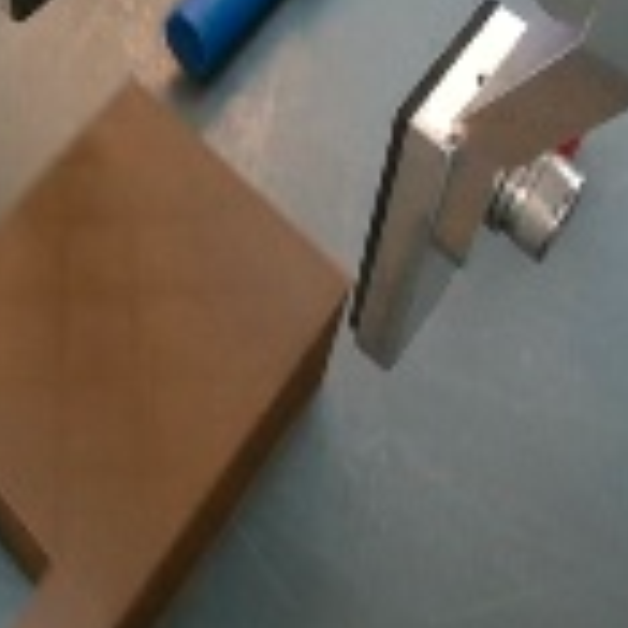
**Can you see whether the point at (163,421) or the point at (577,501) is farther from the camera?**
the point at (577,501)

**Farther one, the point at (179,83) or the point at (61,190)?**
the point at (179,83)

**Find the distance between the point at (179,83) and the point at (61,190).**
approximately 6.4 centimetres

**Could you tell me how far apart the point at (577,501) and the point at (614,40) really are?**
approximately 11.2 centimetres

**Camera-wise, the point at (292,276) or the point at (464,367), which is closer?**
the point at (292,276)

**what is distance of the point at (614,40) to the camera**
approximately 10.0 centimetres

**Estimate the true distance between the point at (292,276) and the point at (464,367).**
approximately 5.4 centimetres

